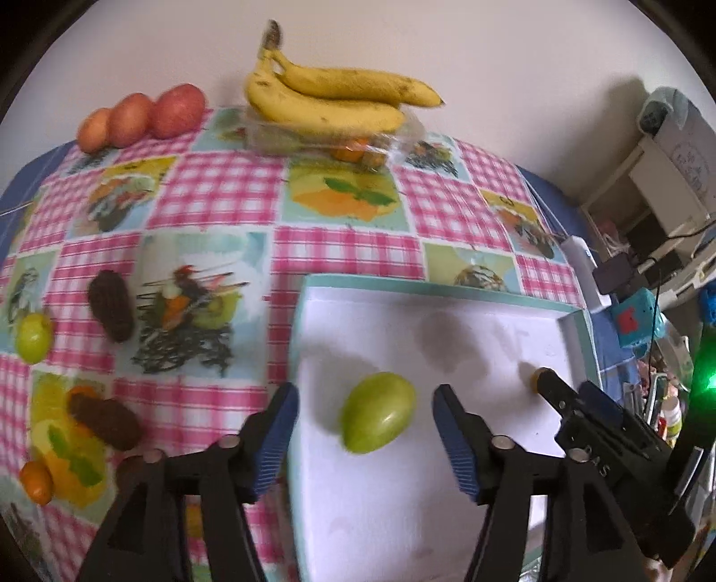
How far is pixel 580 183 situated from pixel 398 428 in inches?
26.12

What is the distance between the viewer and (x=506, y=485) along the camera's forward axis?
2.20 inches

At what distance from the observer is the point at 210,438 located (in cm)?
13.9

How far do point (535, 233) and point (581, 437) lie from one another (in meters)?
0.291

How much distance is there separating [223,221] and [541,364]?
31.3 cm

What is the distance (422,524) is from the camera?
0.144 meters

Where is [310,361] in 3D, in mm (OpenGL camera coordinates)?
(-33, -30, -172)

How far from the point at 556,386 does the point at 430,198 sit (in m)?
0.217

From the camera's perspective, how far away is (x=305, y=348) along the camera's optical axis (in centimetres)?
17.4

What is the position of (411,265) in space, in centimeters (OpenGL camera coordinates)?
(4.0, 4.0, -21.9)

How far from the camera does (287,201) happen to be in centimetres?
21.5

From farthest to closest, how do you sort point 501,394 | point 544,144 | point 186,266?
point 544,144, point 501,394, point 186,266

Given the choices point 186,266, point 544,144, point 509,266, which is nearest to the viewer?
point 186,266

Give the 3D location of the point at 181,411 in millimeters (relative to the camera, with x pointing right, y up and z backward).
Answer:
(-116, -62, -140)

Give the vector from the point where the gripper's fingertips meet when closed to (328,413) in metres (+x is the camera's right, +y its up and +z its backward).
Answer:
(-0.021, -0.026, -0.031)

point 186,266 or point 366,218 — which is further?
point 366,218

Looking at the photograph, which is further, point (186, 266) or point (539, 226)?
point (539, 226)

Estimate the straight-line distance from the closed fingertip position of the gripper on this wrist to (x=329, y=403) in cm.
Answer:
4.5

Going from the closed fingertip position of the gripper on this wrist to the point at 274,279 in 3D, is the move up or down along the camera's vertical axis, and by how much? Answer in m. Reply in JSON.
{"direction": "up", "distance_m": 0.061}

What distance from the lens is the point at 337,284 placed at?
0.177 meters

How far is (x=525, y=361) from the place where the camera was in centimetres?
21.7

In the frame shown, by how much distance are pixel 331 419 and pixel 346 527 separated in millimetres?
74

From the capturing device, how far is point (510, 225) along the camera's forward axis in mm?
288

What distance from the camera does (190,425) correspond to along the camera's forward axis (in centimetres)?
13.8

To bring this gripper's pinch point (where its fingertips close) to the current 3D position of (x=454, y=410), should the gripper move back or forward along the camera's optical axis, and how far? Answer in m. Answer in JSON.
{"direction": "back", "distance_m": 0.037}

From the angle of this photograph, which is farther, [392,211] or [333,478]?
[392,211]

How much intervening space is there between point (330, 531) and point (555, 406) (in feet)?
0.549
